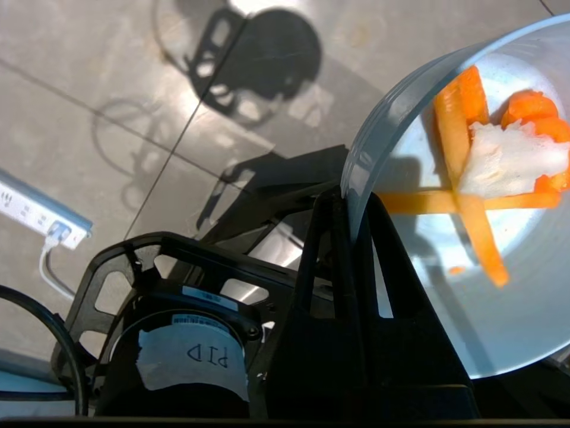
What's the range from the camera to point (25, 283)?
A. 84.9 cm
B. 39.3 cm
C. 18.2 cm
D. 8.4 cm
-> A
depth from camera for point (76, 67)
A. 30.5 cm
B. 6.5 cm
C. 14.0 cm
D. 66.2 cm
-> D
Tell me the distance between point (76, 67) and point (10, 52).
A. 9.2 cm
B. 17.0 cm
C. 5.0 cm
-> A
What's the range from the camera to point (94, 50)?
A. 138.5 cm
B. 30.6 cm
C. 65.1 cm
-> C
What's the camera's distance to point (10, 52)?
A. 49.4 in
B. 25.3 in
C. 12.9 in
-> B
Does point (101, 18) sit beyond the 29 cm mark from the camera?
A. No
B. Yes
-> B
